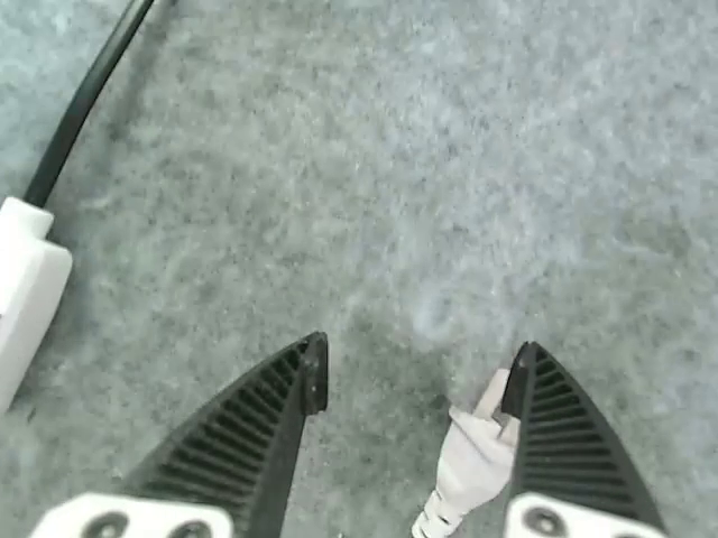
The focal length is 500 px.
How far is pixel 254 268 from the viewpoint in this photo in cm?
14.8

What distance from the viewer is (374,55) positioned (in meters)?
0.158

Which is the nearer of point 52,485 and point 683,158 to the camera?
point 52,485

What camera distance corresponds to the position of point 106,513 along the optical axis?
7.1 cm

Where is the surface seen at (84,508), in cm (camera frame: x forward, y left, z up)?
(7.1, 4.0, -3.4)

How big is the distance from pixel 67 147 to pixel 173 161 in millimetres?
27

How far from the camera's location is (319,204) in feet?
0.496

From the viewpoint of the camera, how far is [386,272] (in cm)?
15.1

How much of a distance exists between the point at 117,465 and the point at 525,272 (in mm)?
129

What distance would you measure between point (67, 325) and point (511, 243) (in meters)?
0.130

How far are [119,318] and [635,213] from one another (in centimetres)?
15.8

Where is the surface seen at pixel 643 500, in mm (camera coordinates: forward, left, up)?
(80, -43, -37)

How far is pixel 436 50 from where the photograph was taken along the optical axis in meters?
0.159

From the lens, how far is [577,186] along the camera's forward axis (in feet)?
0.520

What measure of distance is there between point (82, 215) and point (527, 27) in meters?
0.148

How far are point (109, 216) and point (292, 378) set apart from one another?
0.077 meters

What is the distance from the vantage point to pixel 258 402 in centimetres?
10.2

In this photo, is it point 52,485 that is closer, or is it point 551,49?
point 52,485

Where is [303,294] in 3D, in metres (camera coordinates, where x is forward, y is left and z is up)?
(0.148, 0.020, -0.007)

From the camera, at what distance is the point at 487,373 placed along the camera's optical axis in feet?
0.492

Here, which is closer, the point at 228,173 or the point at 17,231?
the point at 17,231
